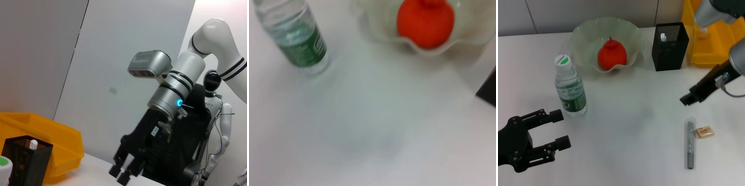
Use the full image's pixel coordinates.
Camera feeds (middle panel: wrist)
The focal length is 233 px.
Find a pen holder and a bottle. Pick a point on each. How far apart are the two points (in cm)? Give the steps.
Pen holder: at (488, 89), depth ~ 29.8 cm
Bottle: at (299, 38), depth ~ 27.9 cm
Gap across the image ~ 24.1 cm
Depth gap = 29.8 - 27.9 = 1.9 cm
Distance = sqrt(gap across the image**2 + depth gap**2) = sqrt(24.1**2 + 1.9**2) = 24.2 cm
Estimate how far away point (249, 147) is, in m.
0.32
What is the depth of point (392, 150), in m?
0.31
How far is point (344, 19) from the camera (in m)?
0.40
